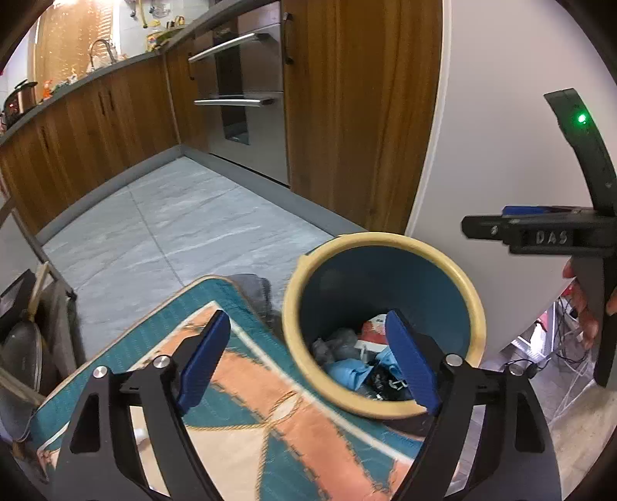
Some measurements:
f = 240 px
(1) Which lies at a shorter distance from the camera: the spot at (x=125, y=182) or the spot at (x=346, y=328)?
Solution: the spot at (x=346, y=328)
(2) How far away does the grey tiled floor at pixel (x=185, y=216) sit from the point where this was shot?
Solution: 0.859 meters
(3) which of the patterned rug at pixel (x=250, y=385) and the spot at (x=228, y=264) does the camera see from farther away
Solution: the spot at (x=228, y=264)
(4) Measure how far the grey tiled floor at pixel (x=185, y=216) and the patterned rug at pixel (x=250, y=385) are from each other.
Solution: 0.819 meters
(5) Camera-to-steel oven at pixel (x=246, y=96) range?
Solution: 0.636 meters
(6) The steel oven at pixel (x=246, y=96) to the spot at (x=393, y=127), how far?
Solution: 0.509 meters
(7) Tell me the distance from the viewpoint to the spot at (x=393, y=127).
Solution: 0.401 meters
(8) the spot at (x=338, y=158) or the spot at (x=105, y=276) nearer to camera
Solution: the spot at (x=338, y=158)
